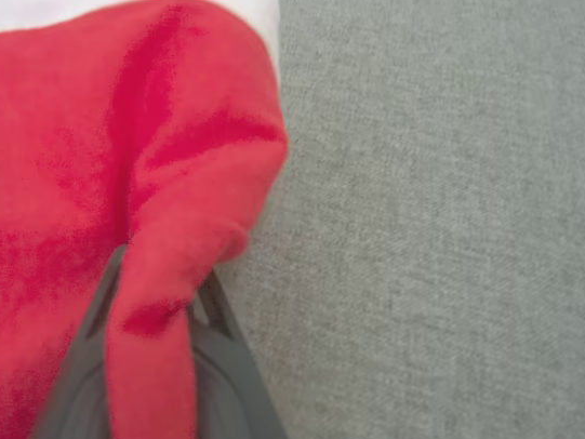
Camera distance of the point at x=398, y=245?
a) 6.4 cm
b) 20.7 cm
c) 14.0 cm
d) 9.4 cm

c

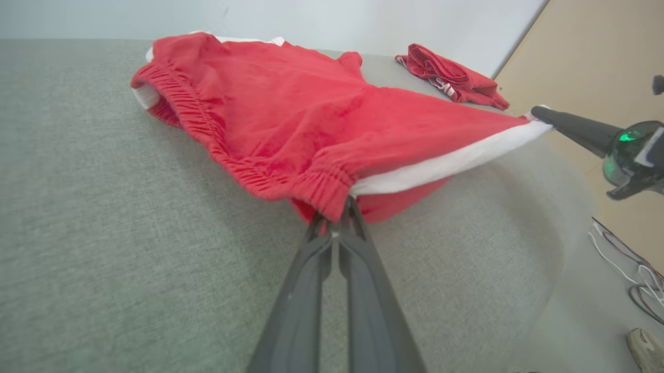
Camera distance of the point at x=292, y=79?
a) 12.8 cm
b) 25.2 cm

b

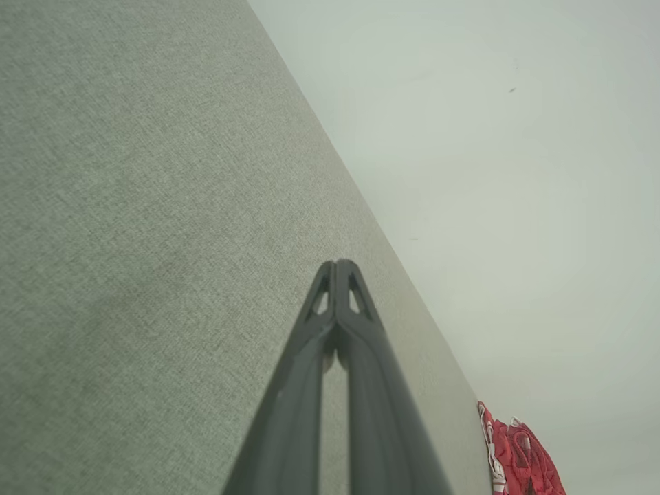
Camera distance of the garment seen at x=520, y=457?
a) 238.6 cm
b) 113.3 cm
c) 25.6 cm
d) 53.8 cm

d

